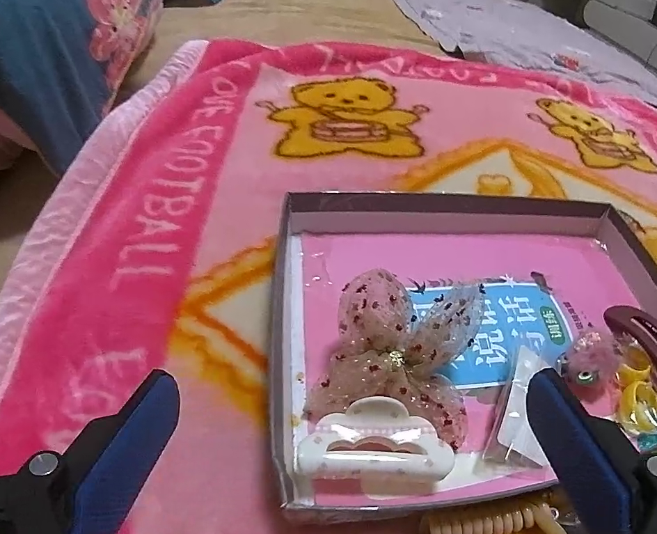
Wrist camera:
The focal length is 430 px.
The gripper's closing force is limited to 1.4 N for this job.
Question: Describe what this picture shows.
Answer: Two dark gripper fingers reach over a pink blanket with a shallow open box on it holding a sheer bow, a white claw clip and other small accessories.

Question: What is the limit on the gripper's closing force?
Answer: 1.4 N

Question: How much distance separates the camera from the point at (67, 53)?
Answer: That's 317 millimeters.

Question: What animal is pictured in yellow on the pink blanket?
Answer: Teddy bears

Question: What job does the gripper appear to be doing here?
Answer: Sorting or picking up hair accessories

